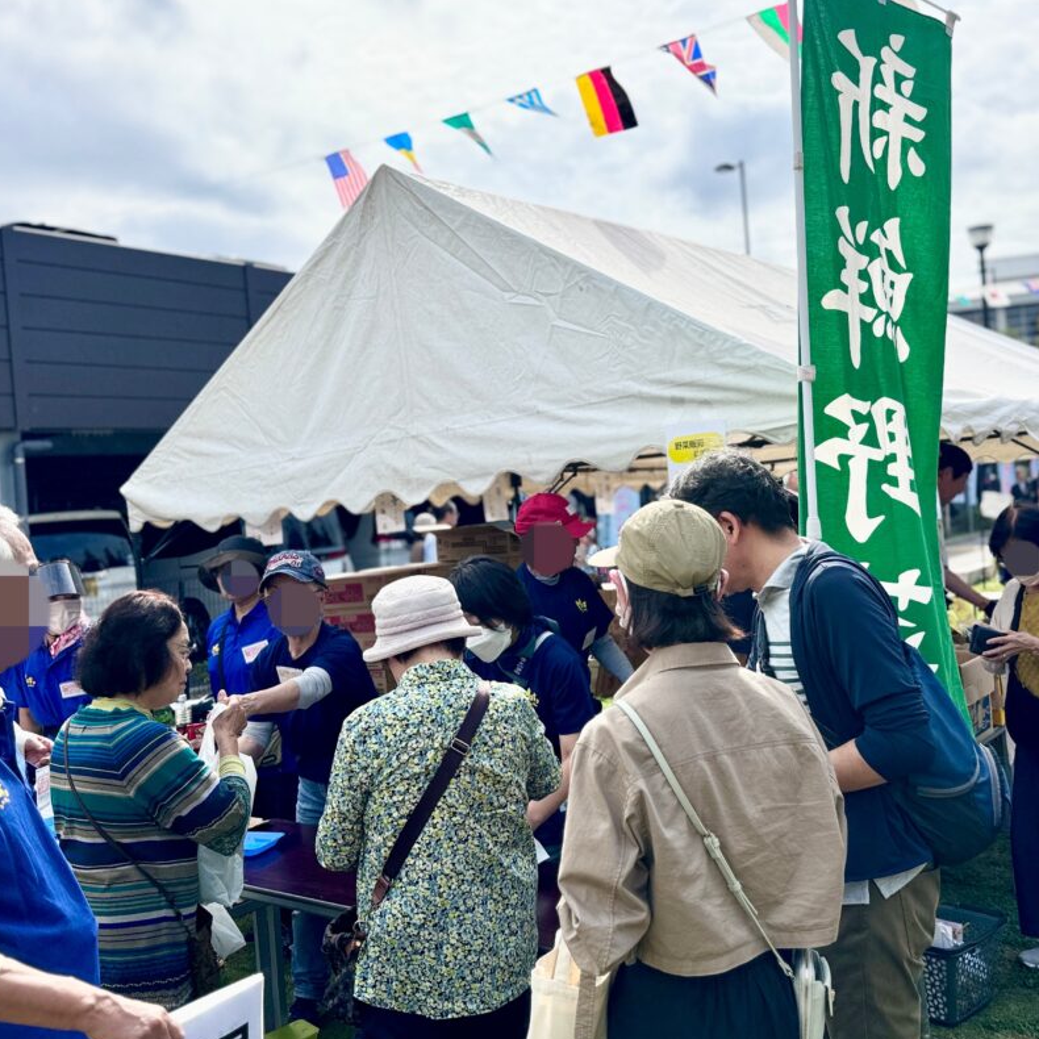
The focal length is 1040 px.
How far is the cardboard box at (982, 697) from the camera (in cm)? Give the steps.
Edge pixels: (966, 650), (984, 736)
True size ≈ 39.9 cm
Size in the image = √((984 - 966)² + (736 - 650)²) = 88 px
Distance from the camera = focal length · true size / size in the image = 1040 · 39.9 / 88 = 471.5 cm
